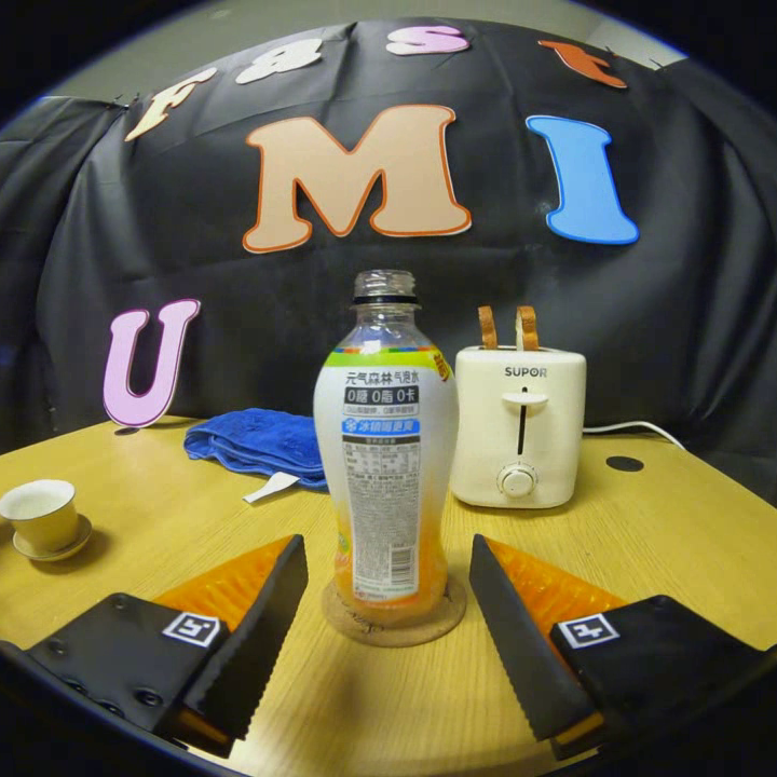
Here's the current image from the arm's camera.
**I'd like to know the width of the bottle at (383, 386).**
5.7cm

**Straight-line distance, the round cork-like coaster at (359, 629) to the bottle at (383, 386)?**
17.5cm

